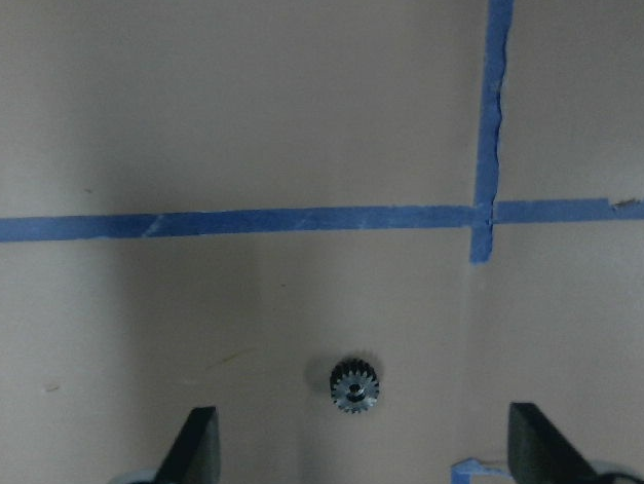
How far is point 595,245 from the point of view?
0.210 metres

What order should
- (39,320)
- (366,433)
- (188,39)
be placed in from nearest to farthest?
1. (188,39)
2. (39,320)
3. (366,433)

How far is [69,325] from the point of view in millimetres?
207

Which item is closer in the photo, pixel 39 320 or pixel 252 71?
pixel 252 71

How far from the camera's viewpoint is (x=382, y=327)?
215mm

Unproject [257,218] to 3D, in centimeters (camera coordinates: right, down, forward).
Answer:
(-2.7, -1.0, 20.0)

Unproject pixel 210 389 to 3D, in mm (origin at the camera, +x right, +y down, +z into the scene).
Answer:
(-51, 68, 218)

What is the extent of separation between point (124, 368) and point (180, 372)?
0.080ft

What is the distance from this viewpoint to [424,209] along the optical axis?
202 mm

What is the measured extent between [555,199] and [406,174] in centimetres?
6.6

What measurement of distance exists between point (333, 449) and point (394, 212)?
11.9 cm

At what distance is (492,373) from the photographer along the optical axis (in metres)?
0.223

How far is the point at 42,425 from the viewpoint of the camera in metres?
0.218

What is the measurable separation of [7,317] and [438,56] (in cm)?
21.0

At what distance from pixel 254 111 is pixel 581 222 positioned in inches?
5.81

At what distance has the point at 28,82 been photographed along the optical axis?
0.599 ft

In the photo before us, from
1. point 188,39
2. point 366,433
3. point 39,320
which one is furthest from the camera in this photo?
point 366,433

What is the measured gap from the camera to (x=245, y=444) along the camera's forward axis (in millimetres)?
226

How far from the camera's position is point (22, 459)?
0.728ft

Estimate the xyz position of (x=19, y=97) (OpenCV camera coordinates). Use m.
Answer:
(-0.117, -0.056, 0.184)

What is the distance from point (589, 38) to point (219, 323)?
19.2 centimetres

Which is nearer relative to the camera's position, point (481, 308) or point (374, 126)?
point (374, 126)

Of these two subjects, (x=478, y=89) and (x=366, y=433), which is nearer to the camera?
(x=478, y=89)
